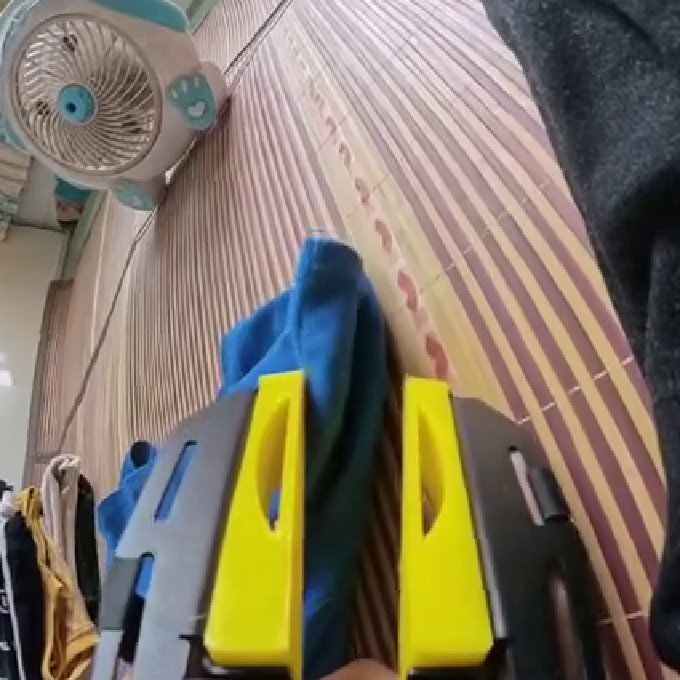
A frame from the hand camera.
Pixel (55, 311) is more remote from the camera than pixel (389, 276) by one hundred fourteen centimetres.
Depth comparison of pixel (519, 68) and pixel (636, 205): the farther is pixel (519, 68).
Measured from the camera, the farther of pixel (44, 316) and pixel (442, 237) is pixel (44, 316).
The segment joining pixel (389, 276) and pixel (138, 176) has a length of forty-seven centimetres.
